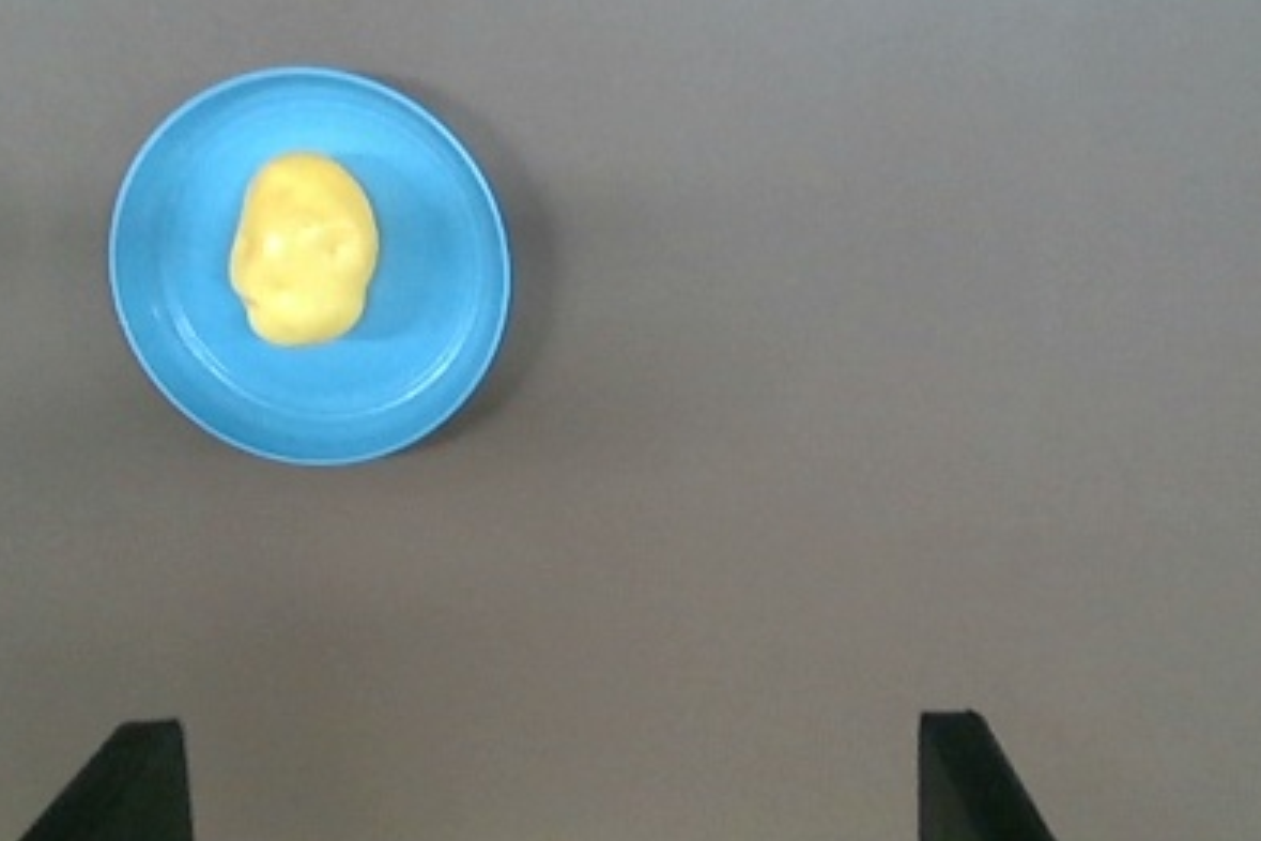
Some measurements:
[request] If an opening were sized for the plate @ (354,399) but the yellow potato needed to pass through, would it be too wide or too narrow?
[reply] Too wide.
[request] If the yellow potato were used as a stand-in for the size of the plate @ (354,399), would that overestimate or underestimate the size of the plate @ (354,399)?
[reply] Underestimate.
